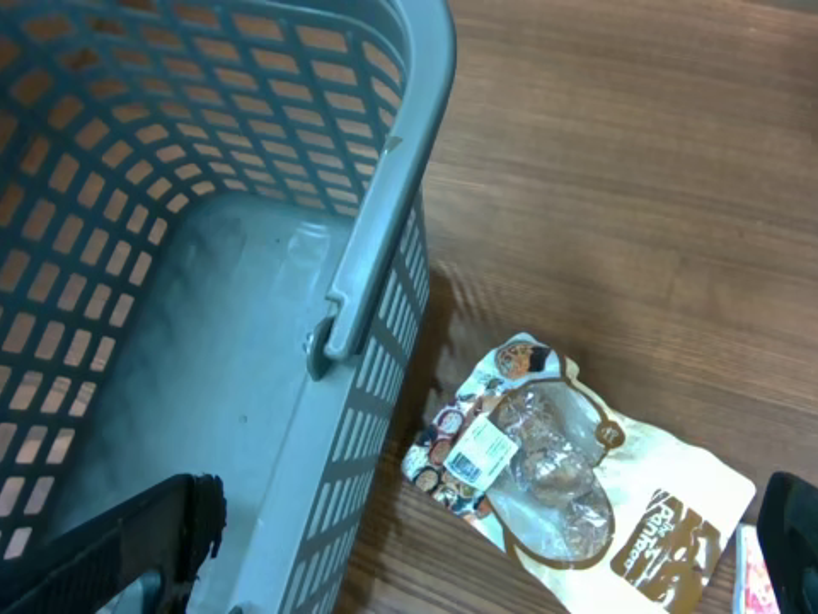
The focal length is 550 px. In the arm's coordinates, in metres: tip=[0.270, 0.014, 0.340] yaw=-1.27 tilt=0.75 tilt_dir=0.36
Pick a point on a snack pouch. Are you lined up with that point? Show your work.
Snack pouch: at (607, 503)
Spot straight below the gripper: (508, 481)
Error right in the picture ~ 0.073 m
Error up in the picture ~ -0.015 m
Picture right, in the arm's axes = (cos(yaw), sin(yaw)) = (cos(-1.27), sin(-1.27)) = (0.296, -0.955)
Picture up, in the arm's axes = (-sin(yaw), cos(yaw)) = (0.955, 0.296)
Move = error right * picture right + error up * picture up = 0.073 * (0.296, -0.955) + (-0.015) * (0.955, 0.296) = (0.007, -0.074) m
Goal = tip + move = (0.270, 0.014) + (0.007, -0.074) = (0.277, -0.060) m
Distance to move = sqrt(0.007**2 + (-0.074)**2) = 0.074 m
Lined up (within 0.02 m)? 0.074 >= 0.02, so no
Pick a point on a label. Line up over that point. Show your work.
Label: at (481, 452)
Spot straight below the gripper: (508, 481)
Error right in the picture ~ -0.020 m
Error up in the picture ~ 0.021 m
Picture right, in the arm's axes = (cos(yaw), sin(yaw)) = (cos(-1.27), sin(-1.27)) = (0.296, -0.955)
Picture up, in the arm's axes = (-sin(yaw), cos(yaw)) = (0.955, 0.296)
Move = error right * picture right + error up * picture up = -0.020 * (0.296, -0.955) + 0.021 * (0.955, 0.296) = (0.014, 0.025) m
Goal = tip + move = (0.270, 0.014) + (0.014, 0.025) = (0.284, 0.039) m
Distance to move = sqrt(0.014**2 + 0.025**2) = 0.029 m
Lined up already (within 0.02 m)? 0.029 >= 0.02, so no
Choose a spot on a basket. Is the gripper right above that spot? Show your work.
Basket: at (186, 142)
Spot straight below the gripper: (508, 481)
Error right in the picture ~ -0.240 m
Error up in the picture ~ 0.242 m
Picture right, in the arm's axes = (cos(yaw), sin(yaw)) = (cos(-1.27), sin(-1.27)) = (0.296, -0.955)
Picture up, in the arm's axes = (-sin(yaw), cos(yaw)) = (0.955, 0.296)
Move = error right * picture right + error up * picture up = -0.240 * (0.296, -0.955) + 0.242 * (0.955, 0.296) = (0.160, 0.301) m
Goal = tip + move = (0.270, 0.014) + (0.160, 0.301) = (0.430, 0.315) m
Distance to move = sqrt(0.160**2 + 0.301**2) = 0.341 m
Lined up (within 0.02 m)? 0.341 >= 0.02, so no
